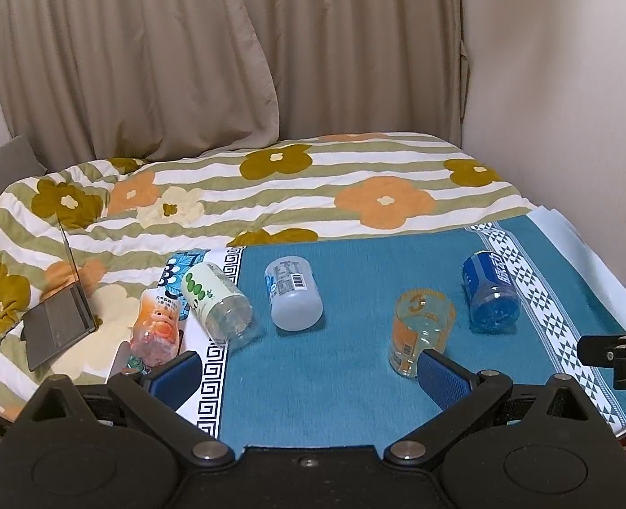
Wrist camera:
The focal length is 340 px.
Depth of the orange-pink cup at pixel (157, 328) from the viewer? A rough figure will do. Tell me briefly. Answer: Approximately 34 cm.
I'd like to know which is nearer the camera: the green-print cup at pixel (218, 301) or the half-open laptop at pixel (63, 312). Tell me briefly. Answer: The green-print cup, by the look of it.
From the camera's point of view, is the teal cloth at pixel (339, 370) or the wall at pixel (563, 100) farther away? Answer in a sentence. Answer: The wall is the farther one.
For this image, is the camera closer to the barcode at pixel (297, 280) or not, when compared with the point at (396, 105)? Answer: Yes
Where along the depth axis is the blue cup at pixel (491, 292), counting from the camera? A rough figure will do. Tell me briefly. Answer: Approximately 34 cm.
does the point at (455, 434) sit closer to the lens than the point at (121, 168) does Answer: Yes
From the camera, how far is the point at (506, 48)? A rough figure will do. Answer in a sentence. Answer: It's about 88 cm away.
